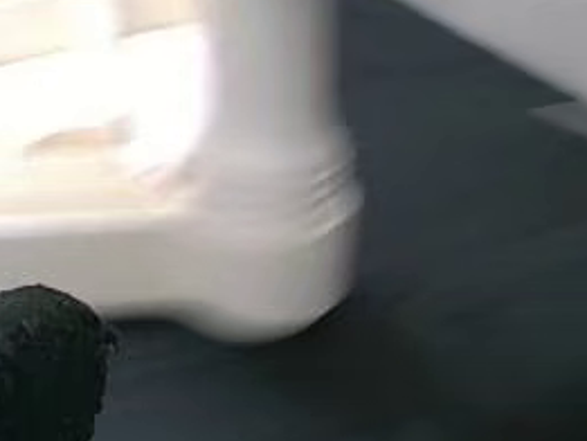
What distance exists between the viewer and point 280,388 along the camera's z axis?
0.868 feet

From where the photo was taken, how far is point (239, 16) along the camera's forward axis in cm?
25.2

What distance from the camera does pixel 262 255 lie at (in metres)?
0.28

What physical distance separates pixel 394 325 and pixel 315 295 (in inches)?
1.10

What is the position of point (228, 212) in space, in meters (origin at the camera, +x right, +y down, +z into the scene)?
(-0.019, -0.002, 0.278)

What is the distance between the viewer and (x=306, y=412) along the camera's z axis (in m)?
0.26

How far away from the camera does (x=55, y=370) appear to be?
0.282ft

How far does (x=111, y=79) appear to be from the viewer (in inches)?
16.84

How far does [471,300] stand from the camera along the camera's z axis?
1.020ft

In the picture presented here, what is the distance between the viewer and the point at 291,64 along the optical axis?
10.25 inches

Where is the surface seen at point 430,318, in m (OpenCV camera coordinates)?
(0.045, 0.033, 0.301)

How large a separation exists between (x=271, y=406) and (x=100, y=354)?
0.535 ft

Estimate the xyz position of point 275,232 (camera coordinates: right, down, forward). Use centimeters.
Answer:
(-0.5, 0.4, 27.8)

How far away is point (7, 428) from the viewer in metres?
0.08
